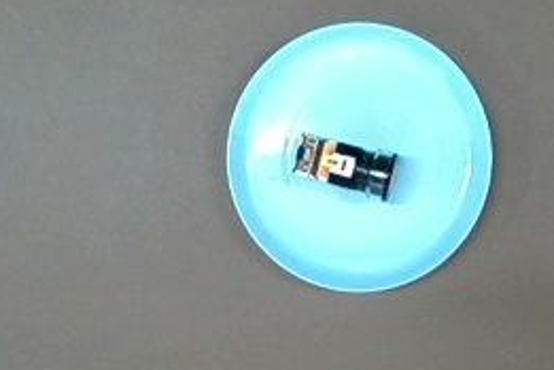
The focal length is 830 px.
Prompt: To pick up the light blue plate at pixel 419,237, how wide is it across, in millimetres? Reply in plain English.
Response: The width across the light blue plate at pixel 419,237 works out to 187 mm.

Prompt: At what distance from the camera does the light blue plate at pixel 419,237 appear, in millimetres? Reply in plain English.
Response: From the lens, the light blue plate at pixel 419,237 is about 593 mm away.

Prompt: In this picture, how far from the camera is the orange switch at pixel 347,171, in millimetres? Reply in plain English.
Response: The picture puts the orange switch at pixel 347,171 at a depth of 557 mm.

